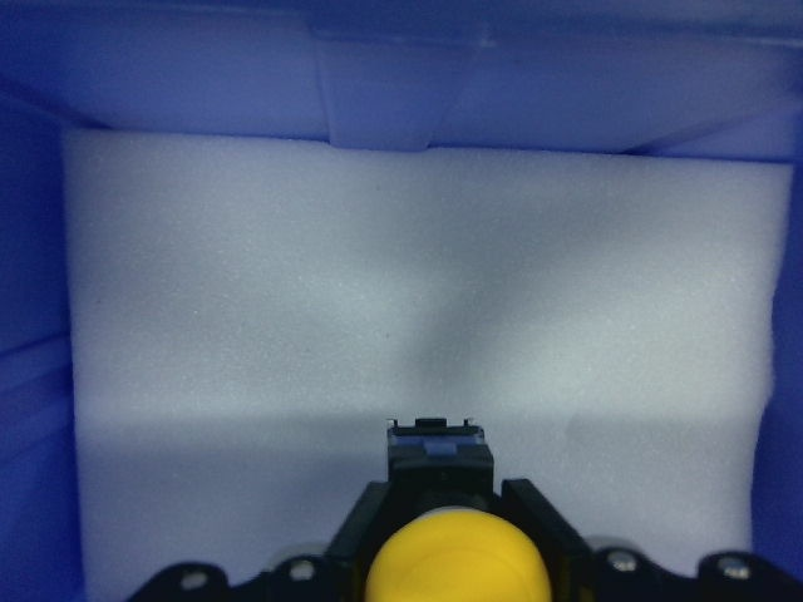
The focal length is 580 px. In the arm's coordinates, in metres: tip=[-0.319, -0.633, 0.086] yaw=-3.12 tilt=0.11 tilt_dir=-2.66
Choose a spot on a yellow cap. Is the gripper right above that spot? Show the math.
Yellow cap: at (453, 554)
Where the gripper would land: (416, 432)
Error right in the image ≈ -0.006 m (measured in the arm's xy plane; from this camera angle, the point appears right of the landing spot)
Error up in the image ≈ 0.011 m (measured in the arm's xy plane; from this camera angle, the point appears below the landing spot)
Image right, in the arm's axes = (cos(yaw), sin(yaw)) = (cos(-3.12), sin(-3.12)) = (-1.000, -0.022)
Image up, in the arm's axes = (-sin(yaw), cos(yaw)) = (0.022, -1.000)
Move = error right · image right + error up · image up = -0.006 · (-1.000, -0.022) + 0.011 · (0.022, -1.000) = (0.006, -0.011) m
New position = tip + move = (-0.319, -0.633) + (0.006, -0.011) = (-0.313, -0.644) m
Length of the move = √(0.006² + (-0.011)²) = 0.013 m
Lined up (within 0.02 m)? 0.013 < 0.02, so yes
